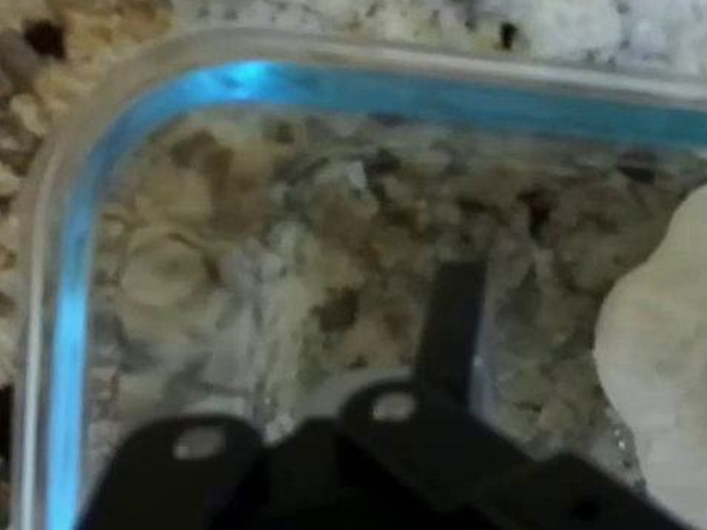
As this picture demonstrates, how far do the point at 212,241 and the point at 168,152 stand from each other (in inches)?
0.70

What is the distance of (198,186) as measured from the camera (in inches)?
8.16

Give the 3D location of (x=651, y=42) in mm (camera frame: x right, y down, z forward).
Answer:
(53, -40, 191)

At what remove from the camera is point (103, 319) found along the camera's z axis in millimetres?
216

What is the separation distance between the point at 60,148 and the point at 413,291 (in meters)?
0.07

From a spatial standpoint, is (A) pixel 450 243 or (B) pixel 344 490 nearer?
(B) pixel 344 490

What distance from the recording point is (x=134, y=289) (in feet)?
0.70

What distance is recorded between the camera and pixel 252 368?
0.21 m

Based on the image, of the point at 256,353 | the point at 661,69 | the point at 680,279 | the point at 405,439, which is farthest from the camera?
the point at 256,353

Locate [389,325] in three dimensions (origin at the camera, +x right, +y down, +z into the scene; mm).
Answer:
(7, 11, 209)

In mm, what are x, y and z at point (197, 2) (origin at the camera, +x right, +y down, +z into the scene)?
(-27, -46, 200)

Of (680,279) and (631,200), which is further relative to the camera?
(631,200)

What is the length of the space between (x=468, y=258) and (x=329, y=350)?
3.1 centimetres

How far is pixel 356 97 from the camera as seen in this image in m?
0.20

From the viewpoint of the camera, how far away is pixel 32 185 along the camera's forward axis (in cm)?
21.2

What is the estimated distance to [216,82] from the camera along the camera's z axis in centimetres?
19.7

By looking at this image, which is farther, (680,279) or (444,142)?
(444,142)

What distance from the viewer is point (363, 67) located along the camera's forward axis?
0.19 m

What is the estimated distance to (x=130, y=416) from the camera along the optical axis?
22.0 centimetres

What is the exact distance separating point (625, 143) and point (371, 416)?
0.328 feet

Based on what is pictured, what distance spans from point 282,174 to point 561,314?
58 mm

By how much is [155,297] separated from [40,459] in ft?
0.12

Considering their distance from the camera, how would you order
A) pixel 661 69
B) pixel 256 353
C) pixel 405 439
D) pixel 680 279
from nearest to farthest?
pixel 405 439
pixel 680 279
pixel 661 69
pixel 256 353
